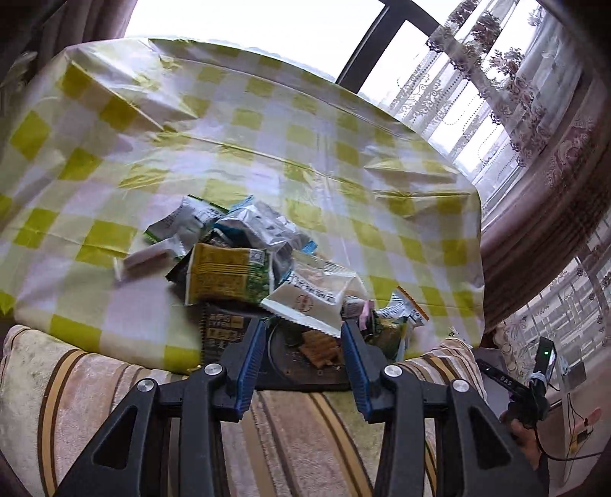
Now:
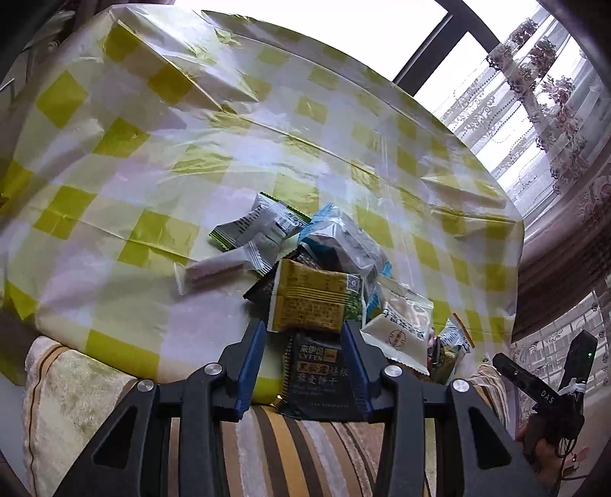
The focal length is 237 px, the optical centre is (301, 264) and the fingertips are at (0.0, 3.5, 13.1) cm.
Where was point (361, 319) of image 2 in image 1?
[267, 288]
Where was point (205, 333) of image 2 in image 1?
[136, 310]
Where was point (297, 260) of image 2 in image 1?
[209, 243]
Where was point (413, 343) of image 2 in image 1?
[322, 307]
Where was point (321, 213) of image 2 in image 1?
[239, 205]
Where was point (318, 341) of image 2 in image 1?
[226, 310]
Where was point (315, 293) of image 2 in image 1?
[220, 267]
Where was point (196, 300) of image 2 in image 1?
[131, 284]
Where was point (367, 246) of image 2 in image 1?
[280, 227]
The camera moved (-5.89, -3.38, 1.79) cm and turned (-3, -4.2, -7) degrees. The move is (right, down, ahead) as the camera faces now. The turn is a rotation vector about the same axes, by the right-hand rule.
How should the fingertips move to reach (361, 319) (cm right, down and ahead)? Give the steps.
Match in image 1: (267, 288)
Lens distortion: small
With the camera's turn undone = (267, 288) rotated by (3, 4.2, 7) degrees = (283, 272)
Parallax in x = 283 - 361 = -78 px
Pixels from centre = 283 - 301 = -18 px
Depth = (focal length · move right - pixels from centre · move ahead) / parallax = (237 · (-5.89) - (-18) · 1.79) / (-78) = (-1395.93 - (-32.22)) / (-78) = -1363.71 / (-78) = 17.5 cm
Right of the camera ≈ 4.6 cm
Down from the camera ≈ 4.3 cm
Offset = (right, down, depth) - fingertips = (4.6, 4.3, 17.5) - (0.0, 3.5, 13.1) = (4.6, 0.8, 4.4) cm
Is that point where the fingertips would close? no
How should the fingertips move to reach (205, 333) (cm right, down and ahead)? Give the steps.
Match in image 1: (136, 310)
Lens distortion: noticeable, but triangulation still works here
With the camera's turn undone = (136, 310) rotated by (3, 4.2, 7) degrees = (158, 277)
Parallax in y = 277 - 333 = -56 px
Pixels from centre = 277 - 264 = 13 px
Depth = (focal length · move down - pixels from centre · move ahead) / parallax = (237 · (-3.38) - 13 · 1.79) / (-56) = (-801.06 - 23.27) / (-56) = -824.33 / (-56) = 14.7 cm
Right of the camera ≈ -6.6 cm
Down from the camera ≈ 4.7 cm
Offset = (right, down, depth) - fingertips = (-6.6, 4.7, 14.7) - (0.0, 3.5, 13.1) = (-6.6, 1.2, 1.6) cm
Is that point where the fingertips would close? no
